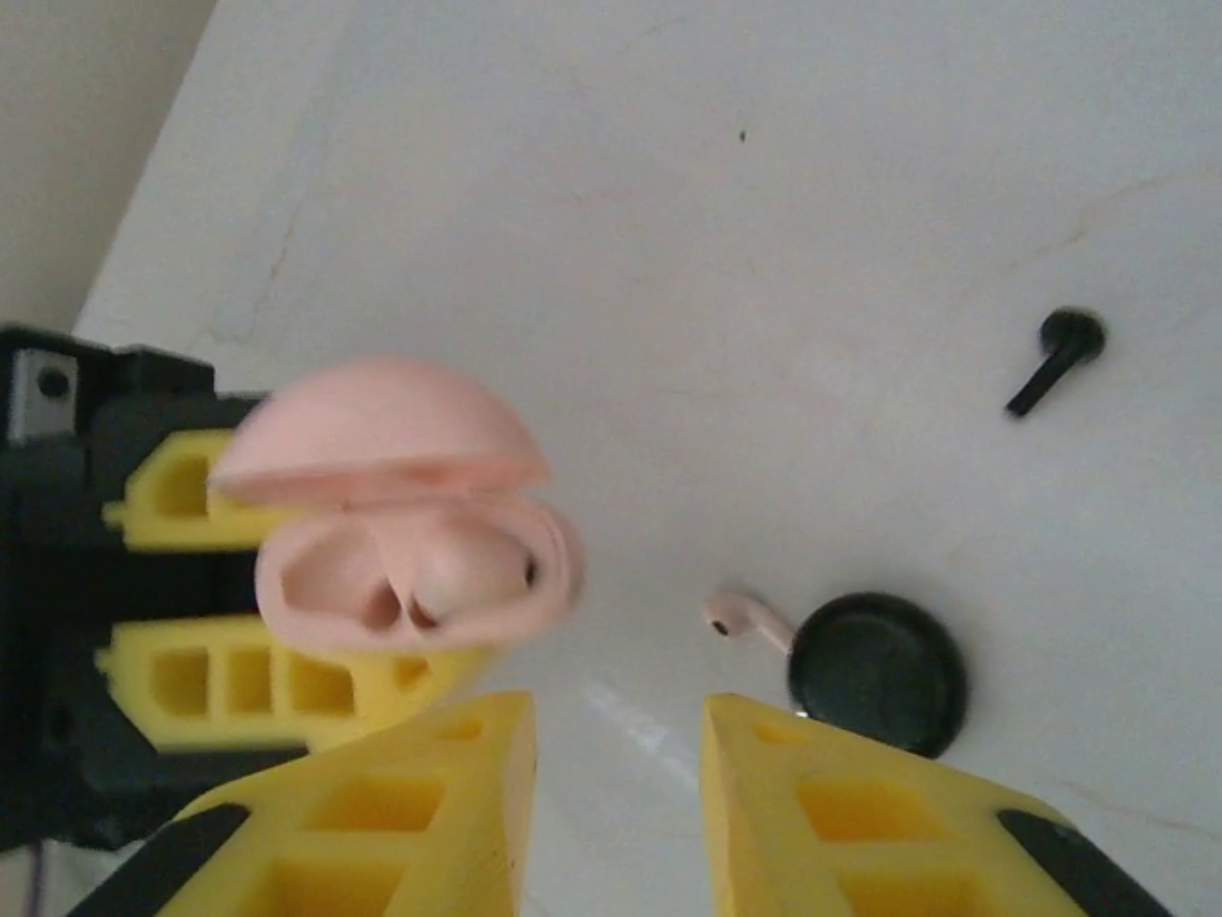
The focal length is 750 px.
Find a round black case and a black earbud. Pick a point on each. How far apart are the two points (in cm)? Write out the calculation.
Round black case: at (877, 671), depth ~ 20.2 cm
Black earbud: at (1056, 360), depth ~ 19.9 cm
Gap across the image ~ 9.6 cm
Depth gap = 20.2 - 19.9 = 0.3 cm
Distance = sqrt(gap across the image**2 + depth gap**2) = sqrt(9.6**2 + 0.3**2) = 9.6 cm
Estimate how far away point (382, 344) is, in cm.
35.9
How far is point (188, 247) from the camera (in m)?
0.473
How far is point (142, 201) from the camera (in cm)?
51.8
